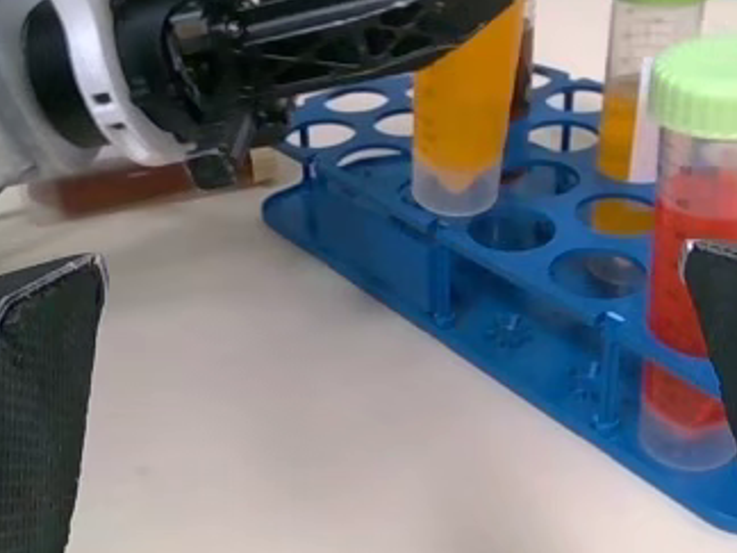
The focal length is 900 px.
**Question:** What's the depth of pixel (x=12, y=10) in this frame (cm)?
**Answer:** approx. 26.0 cm

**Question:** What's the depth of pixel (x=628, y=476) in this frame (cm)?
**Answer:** approx. 26.5 cm

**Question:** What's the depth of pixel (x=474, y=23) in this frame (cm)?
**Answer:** approx. 23.5 cm

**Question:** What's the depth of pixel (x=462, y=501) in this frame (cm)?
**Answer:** approx. 26.0 cm

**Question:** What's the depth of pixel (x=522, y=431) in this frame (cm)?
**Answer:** approx. 28.3 cm

